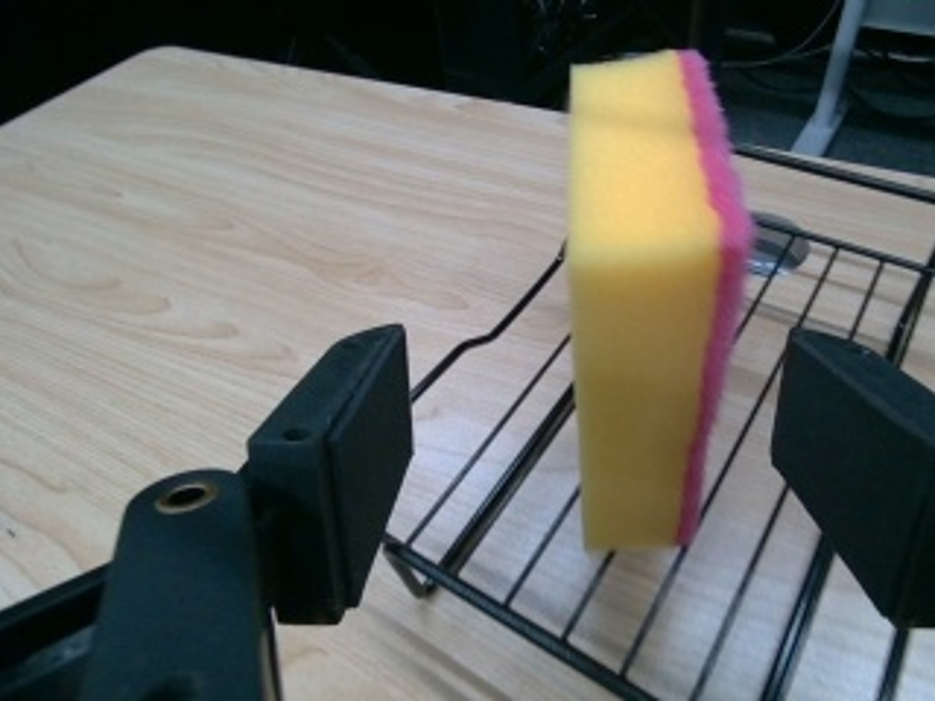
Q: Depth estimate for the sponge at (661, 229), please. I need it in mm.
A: ~102 millimetres
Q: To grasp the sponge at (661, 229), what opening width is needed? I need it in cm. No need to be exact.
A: ~3 centimetres
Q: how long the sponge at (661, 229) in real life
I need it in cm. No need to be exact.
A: ~12 centimetres
